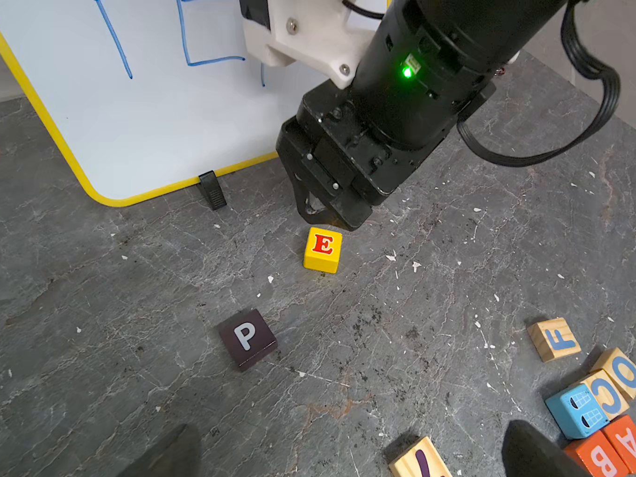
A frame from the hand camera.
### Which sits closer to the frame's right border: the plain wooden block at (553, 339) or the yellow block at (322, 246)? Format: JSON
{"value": "the plain wooden block"}

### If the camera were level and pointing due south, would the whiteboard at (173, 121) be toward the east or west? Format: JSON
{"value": "east"}

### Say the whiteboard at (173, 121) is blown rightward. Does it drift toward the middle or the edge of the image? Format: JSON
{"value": "the middle"}

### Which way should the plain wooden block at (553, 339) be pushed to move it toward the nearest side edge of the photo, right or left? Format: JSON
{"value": "right"}

